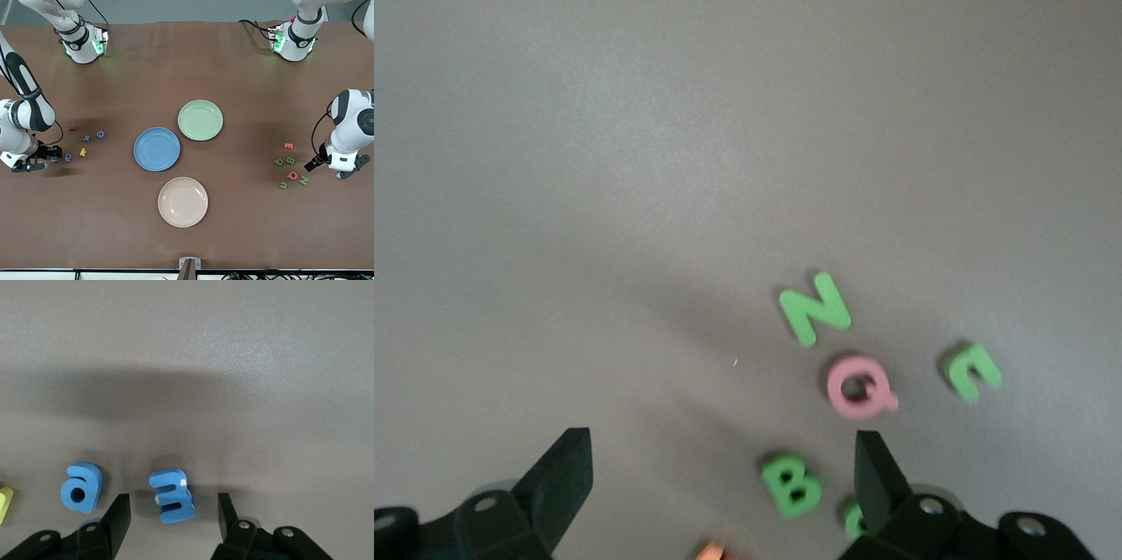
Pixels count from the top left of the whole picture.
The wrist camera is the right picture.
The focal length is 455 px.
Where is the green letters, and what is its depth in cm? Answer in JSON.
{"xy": [813, 308], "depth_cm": 24.0}
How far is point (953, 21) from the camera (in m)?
0.229
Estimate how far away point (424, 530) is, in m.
0.102
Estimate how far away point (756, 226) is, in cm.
24.2
